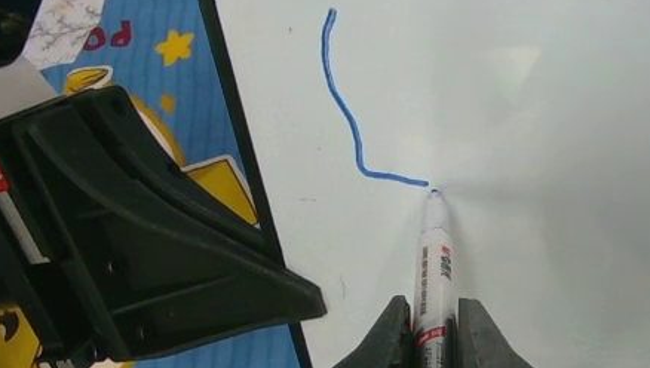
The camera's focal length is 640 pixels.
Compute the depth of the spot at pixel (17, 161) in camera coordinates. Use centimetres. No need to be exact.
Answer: ~24 centimetres
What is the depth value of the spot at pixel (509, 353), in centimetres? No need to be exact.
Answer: ~10 centimetres
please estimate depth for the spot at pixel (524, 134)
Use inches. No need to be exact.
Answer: ~7 inches
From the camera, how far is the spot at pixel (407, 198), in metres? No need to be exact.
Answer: ~0.22 metres
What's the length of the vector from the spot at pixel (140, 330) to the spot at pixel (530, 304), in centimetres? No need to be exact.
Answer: ~15 centimetres
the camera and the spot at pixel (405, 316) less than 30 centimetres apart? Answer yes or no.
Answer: Yes
